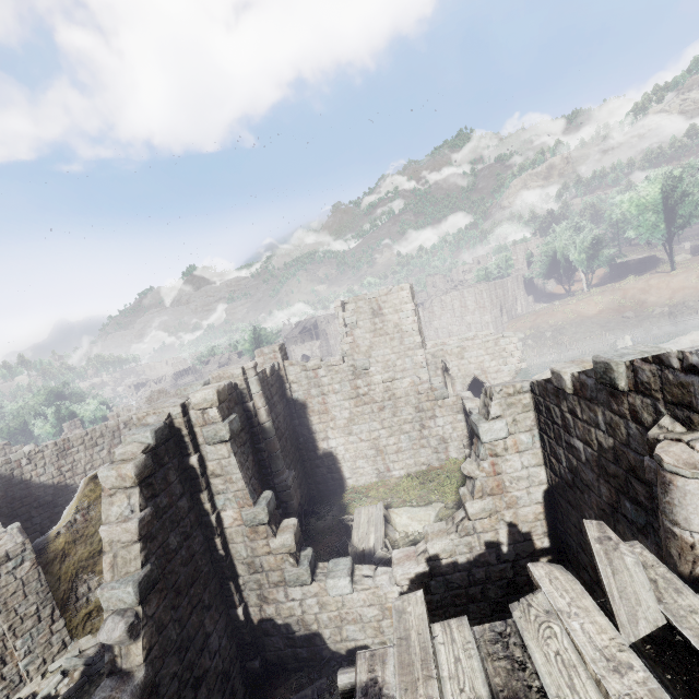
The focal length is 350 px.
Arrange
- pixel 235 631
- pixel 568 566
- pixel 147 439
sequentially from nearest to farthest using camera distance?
pixel 147 439 < pixel 568 566 < pixel 235 631

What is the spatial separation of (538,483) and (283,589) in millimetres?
7262

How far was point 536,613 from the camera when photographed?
333 centimetres

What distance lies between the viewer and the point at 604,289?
1871 inches

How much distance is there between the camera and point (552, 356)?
39.7 meters

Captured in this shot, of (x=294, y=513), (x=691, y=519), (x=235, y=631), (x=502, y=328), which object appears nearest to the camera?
(x=691, y=519)

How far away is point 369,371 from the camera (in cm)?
1792

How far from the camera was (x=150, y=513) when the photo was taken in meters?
7.24

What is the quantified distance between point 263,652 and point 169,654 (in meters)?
3.84

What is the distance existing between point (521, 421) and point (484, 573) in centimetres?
417

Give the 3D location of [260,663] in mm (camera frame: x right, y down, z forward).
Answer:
(-2447, 8633, 9609)

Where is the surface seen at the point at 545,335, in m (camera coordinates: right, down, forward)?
(24.98, -1.74, 44.53)

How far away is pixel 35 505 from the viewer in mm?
19484

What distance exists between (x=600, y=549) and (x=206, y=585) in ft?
28.9

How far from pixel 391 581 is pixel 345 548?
5215 mm

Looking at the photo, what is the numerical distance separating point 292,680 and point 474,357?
60.2 feet

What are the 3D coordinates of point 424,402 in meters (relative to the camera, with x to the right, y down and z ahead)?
(3.85, 2.72, 17.97)

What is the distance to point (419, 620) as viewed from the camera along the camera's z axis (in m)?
3.65

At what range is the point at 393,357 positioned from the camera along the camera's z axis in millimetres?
22578

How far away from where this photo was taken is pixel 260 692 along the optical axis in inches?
373

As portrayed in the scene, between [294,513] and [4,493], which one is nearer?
[294,513]

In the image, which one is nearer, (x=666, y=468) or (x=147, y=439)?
(x=666, y=468)

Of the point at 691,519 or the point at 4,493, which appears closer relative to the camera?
the point at 691,519
